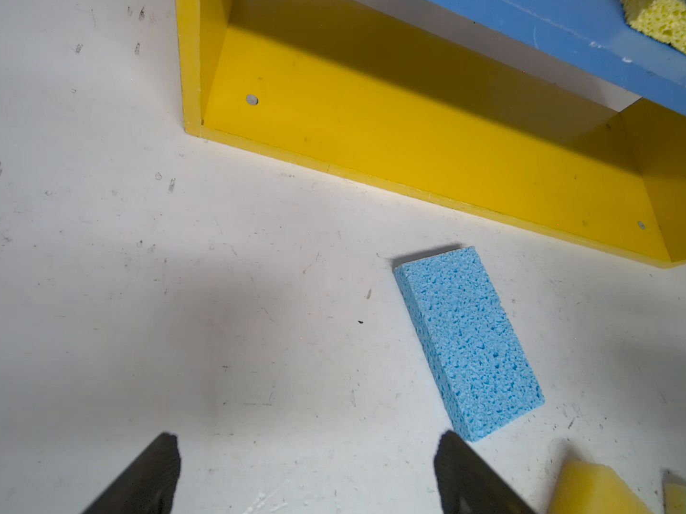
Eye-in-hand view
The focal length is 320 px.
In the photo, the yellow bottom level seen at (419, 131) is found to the right of the gripper.
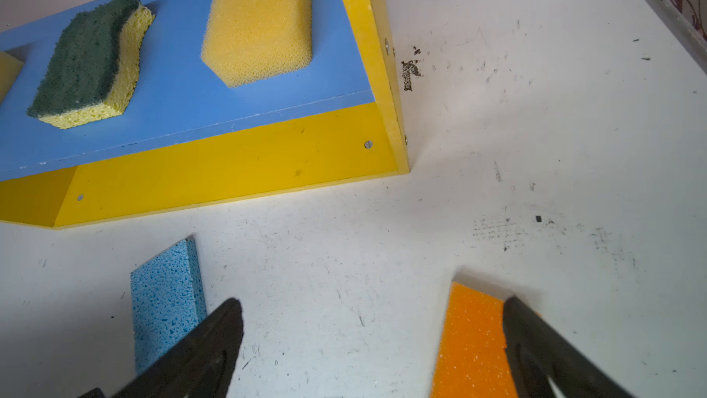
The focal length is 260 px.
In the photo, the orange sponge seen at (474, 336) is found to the right of the gripper.
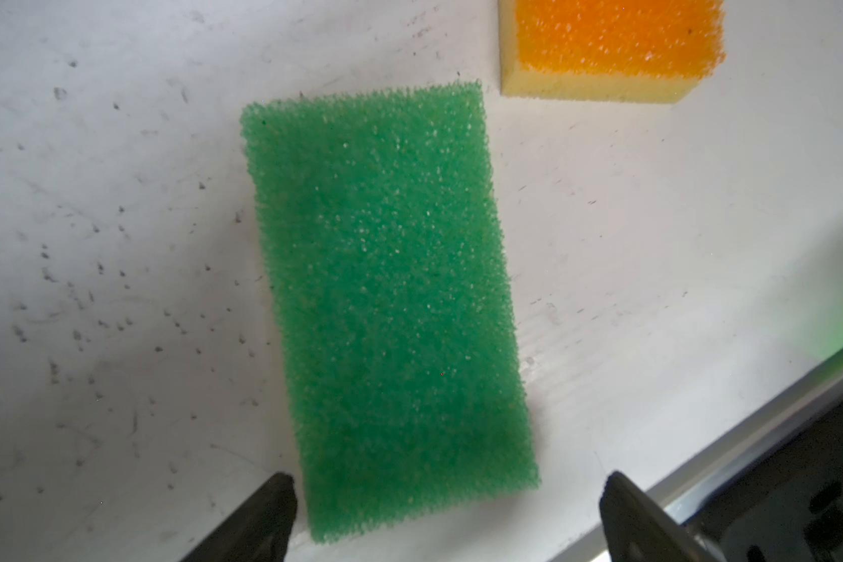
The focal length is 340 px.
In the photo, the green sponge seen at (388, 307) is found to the left of the gripper.
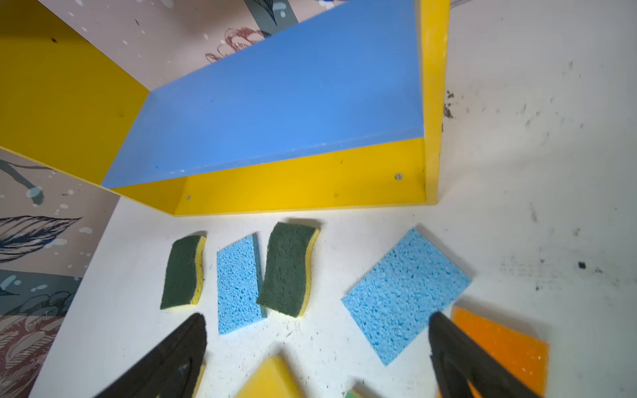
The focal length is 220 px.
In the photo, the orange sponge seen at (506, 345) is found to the right of the gripper.
